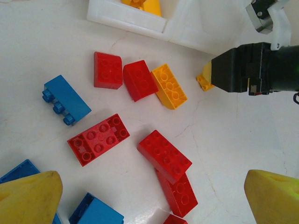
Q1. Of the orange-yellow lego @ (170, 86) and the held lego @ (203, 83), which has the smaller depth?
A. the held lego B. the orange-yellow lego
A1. B.

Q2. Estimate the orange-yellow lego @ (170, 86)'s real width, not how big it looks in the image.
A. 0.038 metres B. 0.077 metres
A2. A.

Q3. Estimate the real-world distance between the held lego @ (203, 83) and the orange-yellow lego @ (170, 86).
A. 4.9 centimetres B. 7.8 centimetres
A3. B.

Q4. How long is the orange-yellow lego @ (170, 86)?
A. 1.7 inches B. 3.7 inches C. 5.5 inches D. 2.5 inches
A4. D.

